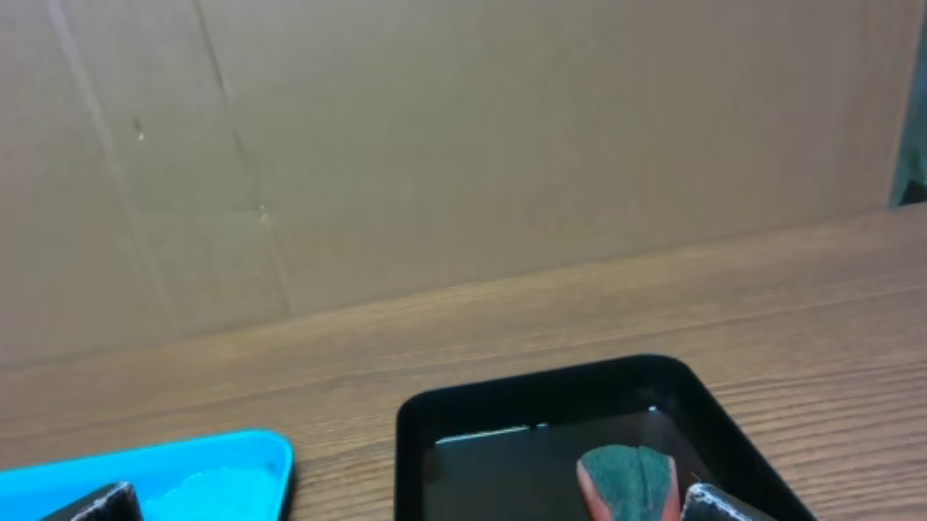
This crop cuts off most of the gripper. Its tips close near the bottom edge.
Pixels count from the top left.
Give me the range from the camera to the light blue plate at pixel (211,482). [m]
About 0.401 m.
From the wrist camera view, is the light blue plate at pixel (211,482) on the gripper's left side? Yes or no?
yes
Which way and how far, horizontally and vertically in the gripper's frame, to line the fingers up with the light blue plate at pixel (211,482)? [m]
Left 0.142 m, down 0.209 m.
